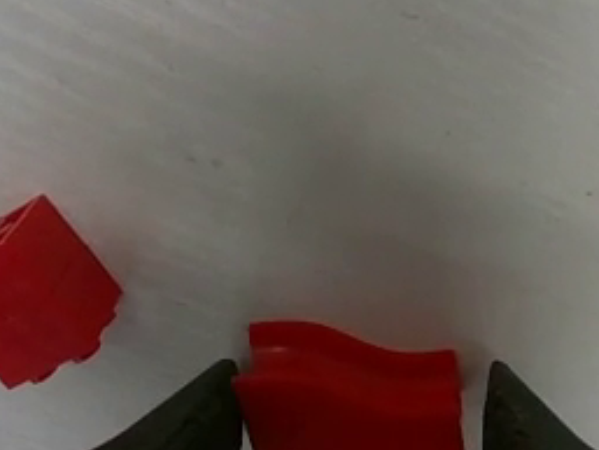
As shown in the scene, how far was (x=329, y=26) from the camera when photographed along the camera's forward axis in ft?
0.405

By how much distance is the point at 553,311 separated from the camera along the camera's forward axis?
0.456 feet

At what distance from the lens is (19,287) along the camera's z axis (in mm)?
130

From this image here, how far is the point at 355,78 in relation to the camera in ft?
0.414

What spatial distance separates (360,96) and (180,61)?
0.025 m

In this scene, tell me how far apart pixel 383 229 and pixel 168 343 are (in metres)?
0.040

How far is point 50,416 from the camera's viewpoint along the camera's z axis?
15.8 centimetres

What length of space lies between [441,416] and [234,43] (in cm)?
6.2

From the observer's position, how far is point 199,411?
0.122m

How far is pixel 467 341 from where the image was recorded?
0.143 metres

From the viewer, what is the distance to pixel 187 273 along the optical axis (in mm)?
143

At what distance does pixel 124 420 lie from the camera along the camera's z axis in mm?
157

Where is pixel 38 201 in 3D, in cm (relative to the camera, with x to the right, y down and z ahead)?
(-3.7, -0.3, 13.7)

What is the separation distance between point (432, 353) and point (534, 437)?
0.126 ft

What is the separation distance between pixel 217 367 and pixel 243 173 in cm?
3.1

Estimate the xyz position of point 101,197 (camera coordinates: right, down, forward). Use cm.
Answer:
(-2.9, -0.4, 13.8)

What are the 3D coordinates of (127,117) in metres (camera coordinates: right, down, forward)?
(-0.024, -0.015, 0.133)

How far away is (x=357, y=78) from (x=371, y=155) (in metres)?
0.011
